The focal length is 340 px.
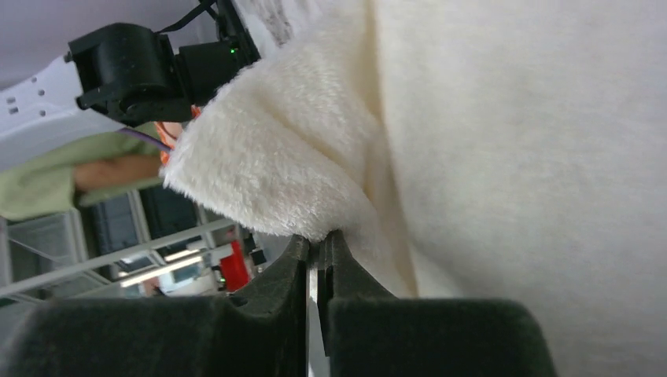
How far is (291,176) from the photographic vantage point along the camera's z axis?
126 mm

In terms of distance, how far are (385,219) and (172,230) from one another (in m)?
2.004

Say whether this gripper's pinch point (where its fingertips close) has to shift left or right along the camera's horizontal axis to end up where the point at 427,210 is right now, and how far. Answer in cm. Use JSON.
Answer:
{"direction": "right", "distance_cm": 4.5}

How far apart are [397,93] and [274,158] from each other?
5.5cm

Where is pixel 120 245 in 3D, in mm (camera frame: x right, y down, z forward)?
(-1170, 297, 1835)

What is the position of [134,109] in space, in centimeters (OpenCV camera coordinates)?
(-18.9, -7.6, 31.7)

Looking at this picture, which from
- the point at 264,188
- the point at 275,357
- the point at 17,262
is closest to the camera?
the point at 275,357

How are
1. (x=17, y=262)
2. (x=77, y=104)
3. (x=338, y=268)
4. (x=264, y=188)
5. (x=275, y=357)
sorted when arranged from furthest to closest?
(x=17, y=262), (x=77, y=104), (x=264, y=188), (x=338, y=268), (x=275, y=357)

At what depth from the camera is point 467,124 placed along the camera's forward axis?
0.366 ft

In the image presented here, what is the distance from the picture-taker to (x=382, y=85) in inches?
5.48

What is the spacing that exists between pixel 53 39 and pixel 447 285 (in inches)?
27.47

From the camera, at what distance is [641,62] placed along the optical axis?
67 mm

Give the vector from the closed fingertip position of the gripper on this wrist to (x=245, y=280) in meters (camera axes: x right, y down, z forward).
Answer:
(-0.251, 0.239, 0.823)

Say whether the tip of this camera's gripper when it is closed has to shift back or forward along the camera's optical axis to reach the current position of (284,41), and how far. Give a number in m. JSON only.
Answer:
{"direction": "forward", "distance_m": 0.106}

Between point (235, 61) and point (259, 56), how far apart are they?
0.096 feet

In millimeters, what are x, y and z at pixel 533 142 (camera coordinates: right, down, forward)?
(54, -13, 93)

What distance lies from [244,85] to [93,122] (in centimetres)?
27.7

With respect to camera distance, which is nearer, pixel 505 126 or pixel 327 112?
pixel 505 126

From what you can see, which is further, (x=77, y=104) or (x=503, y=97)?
(x=77, y=104)

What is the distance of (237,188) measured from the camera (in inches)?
4.93

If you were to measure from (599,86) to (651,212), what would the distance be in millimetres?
30

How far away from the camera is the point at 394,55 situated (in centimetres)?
13.1

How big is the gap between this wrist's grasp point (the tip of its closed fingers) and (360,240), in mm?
20

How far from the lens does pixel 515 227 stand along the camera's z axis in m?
0.108

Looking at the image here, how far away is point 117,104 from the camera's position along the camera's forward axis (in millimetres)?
308

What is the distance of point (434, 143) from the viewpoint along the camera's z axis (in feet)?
0.418

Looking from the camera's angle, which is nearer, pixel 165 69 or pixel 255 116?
pixel 255 116
